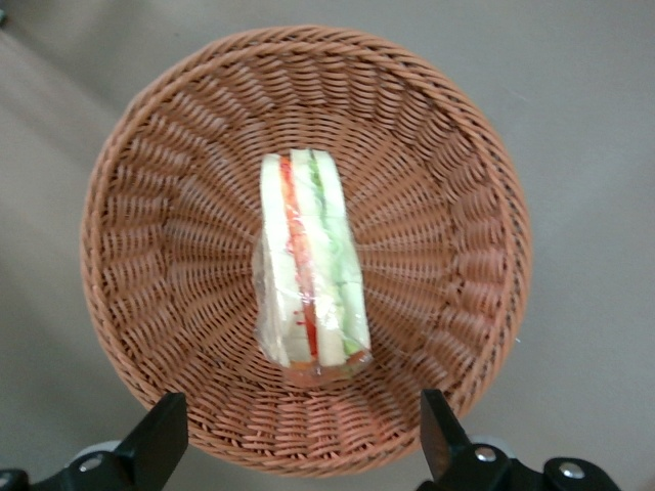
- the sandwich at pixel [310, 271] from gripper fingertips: 6.4 cm
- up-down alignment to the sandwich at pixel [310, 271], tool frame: 3.3 cm up
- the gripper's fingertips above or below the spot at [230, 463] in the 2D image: above
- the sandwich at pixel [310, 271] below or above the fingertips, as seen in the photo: above
